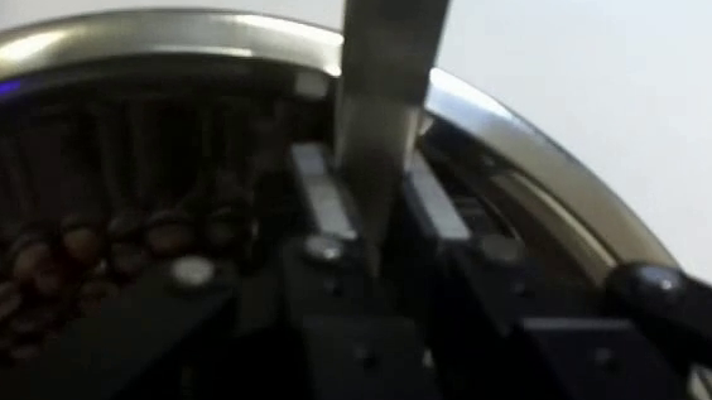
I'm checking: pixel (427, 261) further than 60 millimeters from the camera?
yes
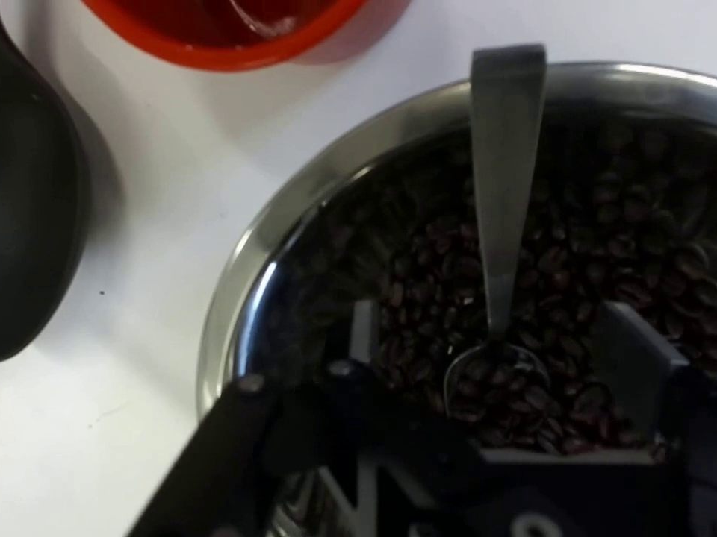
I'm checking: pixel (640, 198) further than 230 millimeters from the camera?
no
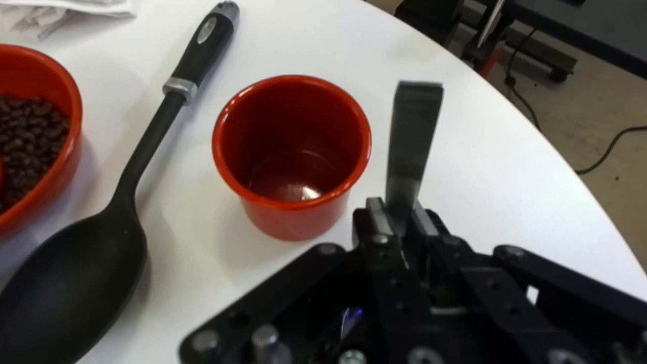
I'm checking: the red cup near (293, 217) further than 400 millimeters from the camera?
no
